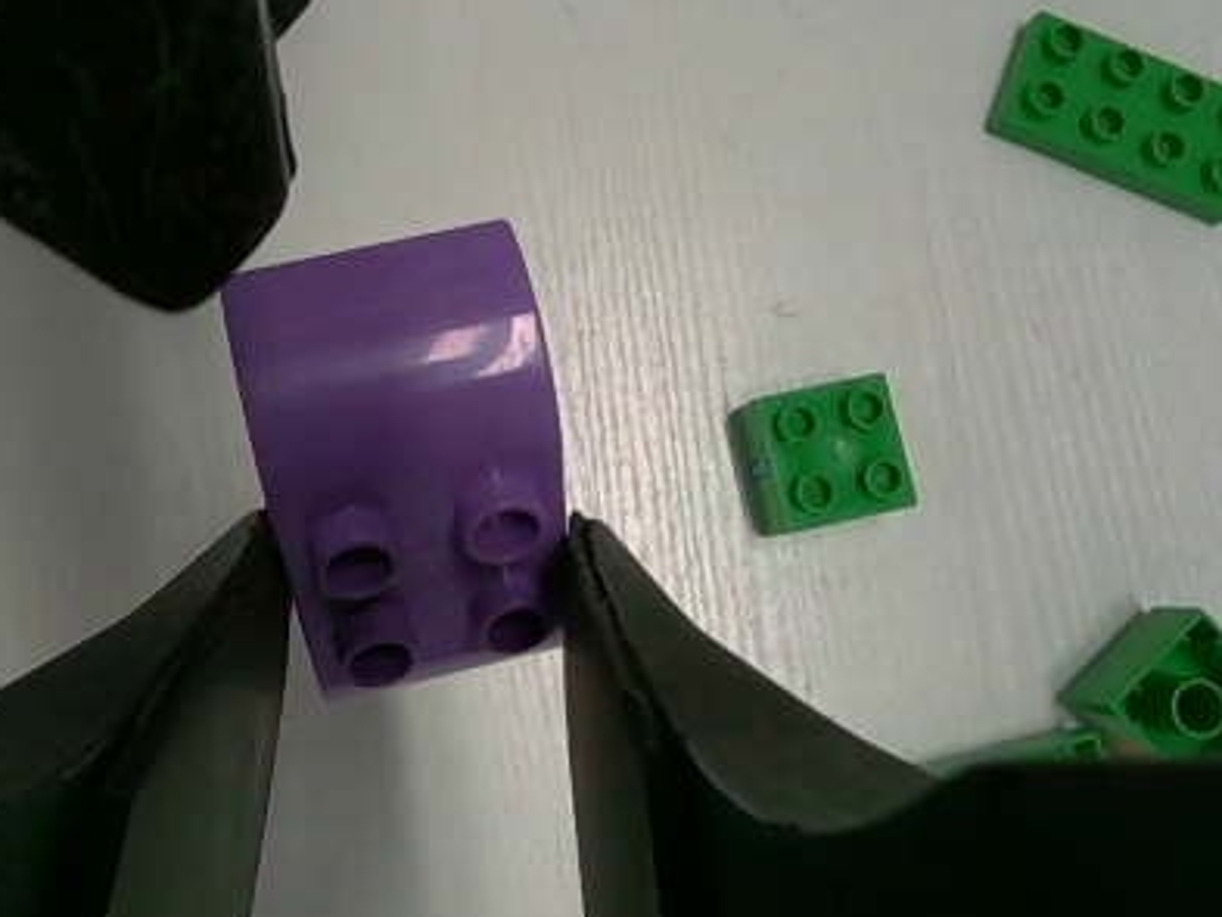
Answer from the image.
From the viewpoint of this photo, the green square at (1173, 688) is twenty-seven centimetres away.
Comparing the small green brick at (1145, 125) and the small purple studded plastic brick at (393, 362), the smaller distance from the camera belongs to the small purple studded plastic brick.
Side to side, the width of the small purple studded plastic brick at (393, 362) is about three centimetres.
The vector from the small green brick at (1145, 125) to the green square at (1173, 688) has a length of fourteen centimetres.
